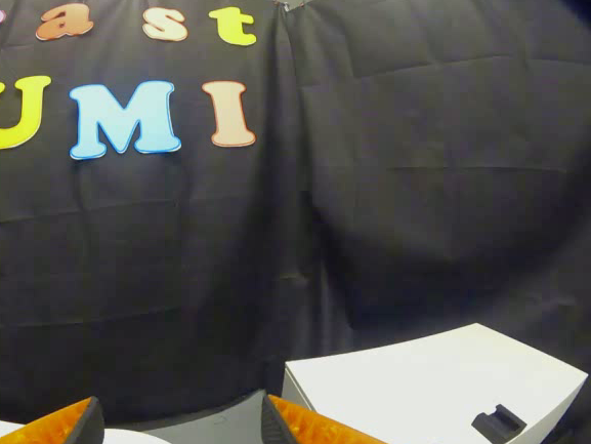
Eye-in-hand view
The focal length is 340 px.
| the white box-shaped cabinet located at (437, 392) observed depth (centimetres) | 41.2 |
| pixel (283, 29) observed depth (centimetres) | 132.1 |
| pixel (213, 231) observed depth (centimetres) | 110.3 |
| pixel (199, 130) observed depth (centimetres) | 111.0 |
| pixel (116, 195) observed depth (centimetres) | 94.8 |
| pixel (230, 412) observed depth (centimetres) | 101.0 |
